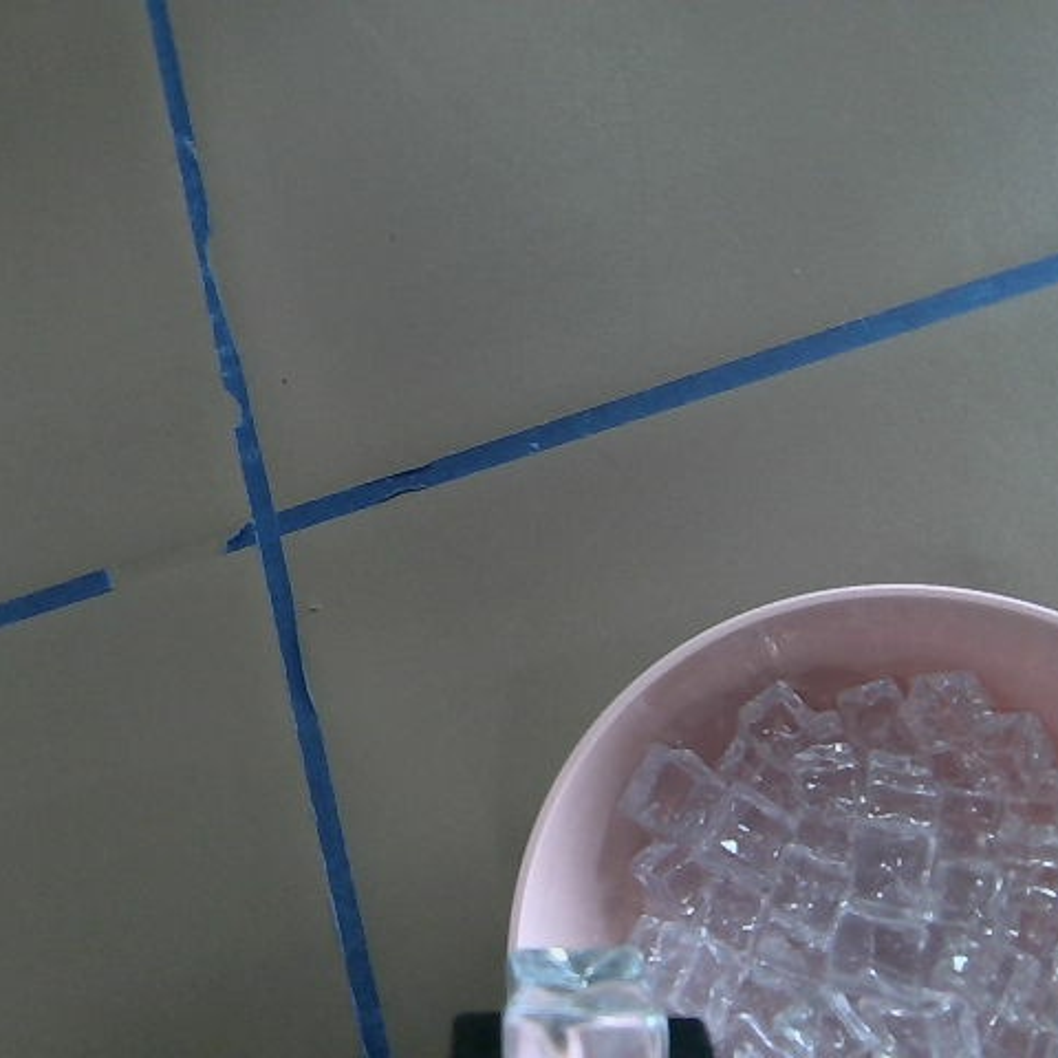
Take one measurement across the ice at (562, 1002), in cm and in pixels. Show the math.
Real size ≈ 1.9 cm
Edges: (508, 1002), (651, 1002)
Size in the image = 651 - 508 = 143 px
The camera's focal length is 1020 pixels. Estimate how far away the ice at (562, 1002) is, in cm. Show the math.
Depth = focal length * real size / size in the image = 1020 * 1.9 / 143 = 13.6 cm
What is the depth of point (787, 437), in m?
0.373
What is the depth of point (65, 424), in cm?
44.3
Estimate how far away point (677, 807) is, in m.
0.318
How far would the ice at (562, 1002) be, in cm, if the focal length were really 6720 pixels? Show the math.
Depth = focal length * real size / size in the image = 6720 * 1.9 / 143 = 89.3 cm
